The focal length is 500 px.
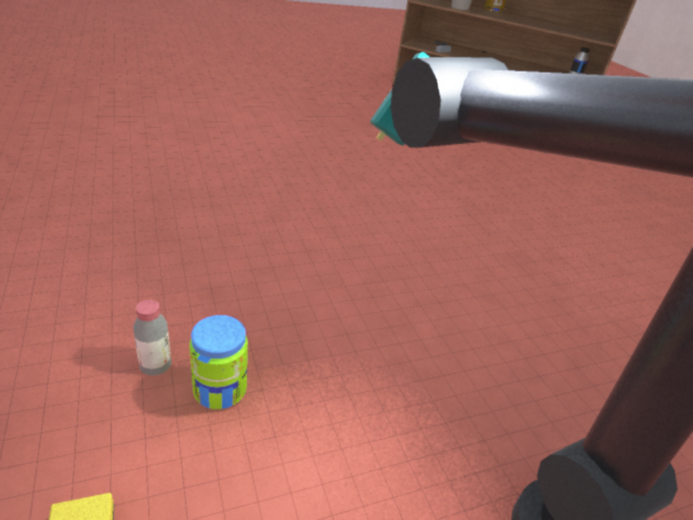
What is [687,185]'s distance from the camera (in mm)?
1597

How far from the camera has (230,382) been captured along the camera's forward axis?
673 mm

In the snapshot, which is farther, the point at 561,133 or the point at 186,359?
the point at 186,359

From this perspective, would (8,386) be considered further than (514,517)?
Yes

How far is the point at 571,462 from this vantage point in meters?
0.515

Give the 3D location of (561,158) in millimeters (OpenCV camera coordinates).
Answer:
(706, -333, 1644)

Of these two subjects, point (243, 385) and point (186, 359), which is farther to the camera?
point (186, 359)

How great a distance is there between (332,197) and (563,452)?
0.831 m

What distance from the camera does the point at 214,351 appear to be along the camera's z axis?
63.5cm

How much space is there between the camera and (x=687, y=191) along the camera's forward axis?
1561 millimetres

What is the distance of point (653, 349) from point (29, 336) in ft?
2.692

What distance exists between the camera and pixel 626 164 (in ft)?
1.382

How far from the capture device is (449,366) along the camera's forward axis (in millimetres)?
828

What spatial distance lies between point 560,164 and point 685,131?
4.370 ft

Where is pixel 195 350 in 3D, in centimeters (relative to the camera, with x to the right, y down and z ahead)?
(-19.6, 11.7, 64.8)

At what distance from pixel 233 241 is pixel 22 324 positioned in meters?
0.397

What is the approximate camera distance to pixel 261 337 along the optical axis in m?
0.826
